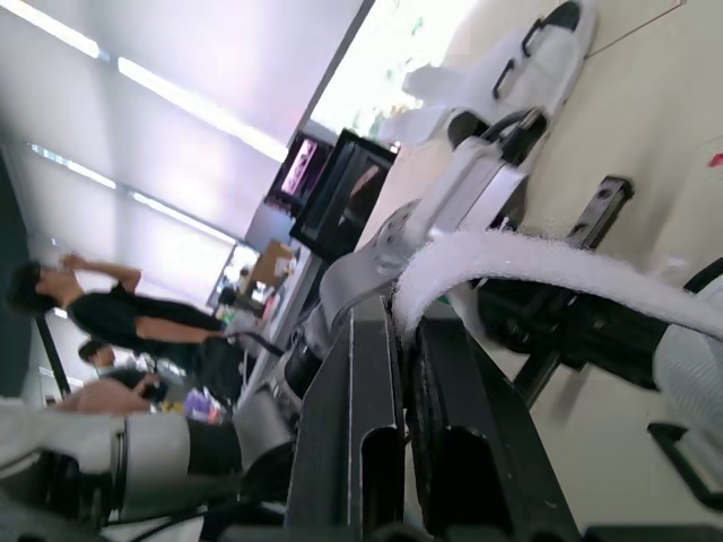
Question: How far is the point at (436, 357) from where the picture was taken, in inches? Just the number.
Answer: 3

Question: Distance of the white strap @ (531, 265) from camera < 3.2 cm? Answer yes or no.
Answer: no

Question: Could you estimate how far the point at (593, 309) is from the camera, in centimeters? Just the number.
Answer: 17

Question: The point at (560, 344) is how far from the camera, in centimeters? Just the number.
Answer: 18

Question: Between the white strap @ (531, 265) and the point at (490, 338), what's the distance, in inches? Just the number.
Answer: 5

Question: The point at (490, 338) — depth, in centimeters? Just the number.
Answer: 20

